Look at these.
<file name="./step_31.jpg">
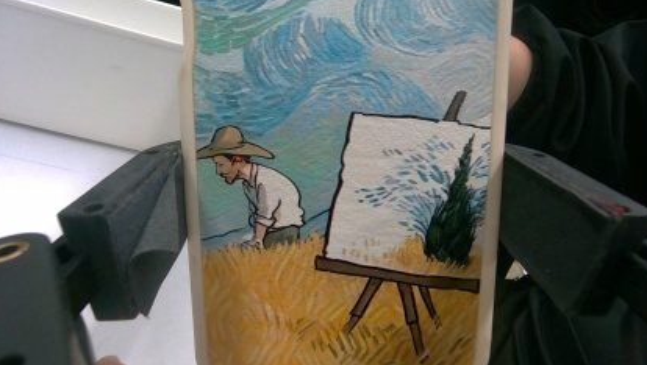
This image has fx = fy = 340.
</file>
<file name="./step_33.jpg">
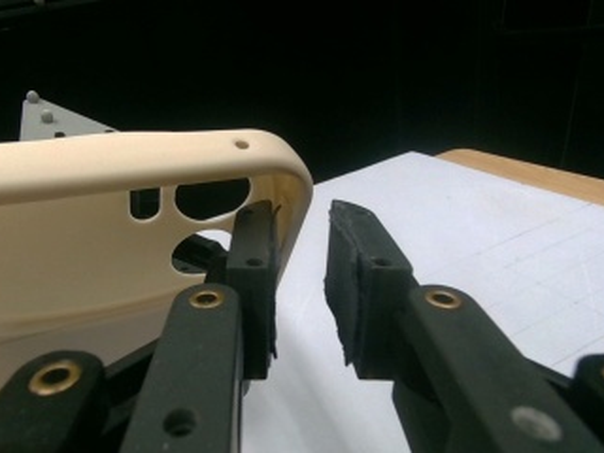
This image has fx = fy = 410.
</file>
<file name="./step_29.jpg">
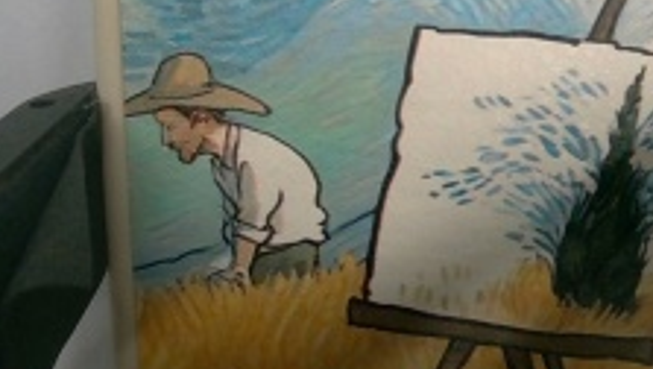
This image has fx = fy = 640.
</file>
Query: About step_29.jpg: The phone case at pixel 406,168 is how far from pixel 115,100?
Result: 36 mm
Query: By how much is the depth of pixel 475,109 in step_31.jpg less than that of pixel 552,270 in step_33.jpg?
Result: 274 mm
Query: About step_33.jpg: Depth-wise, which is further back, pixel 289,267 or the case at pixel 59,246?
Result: Pixel 289,267
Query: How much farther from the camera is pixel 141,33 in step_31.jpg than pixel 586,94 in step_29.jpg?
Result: 125 mm
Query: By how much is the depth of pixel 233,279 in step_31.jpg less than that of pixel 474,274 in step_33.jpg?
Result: 281 mm
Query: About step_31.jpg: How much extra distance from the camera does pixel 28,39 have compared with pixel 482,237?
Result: 130 mm
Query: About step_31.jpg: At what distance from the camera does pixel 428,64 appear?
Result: 76 mm
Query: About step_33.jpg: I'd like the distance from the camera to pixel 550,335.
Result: 291 mm
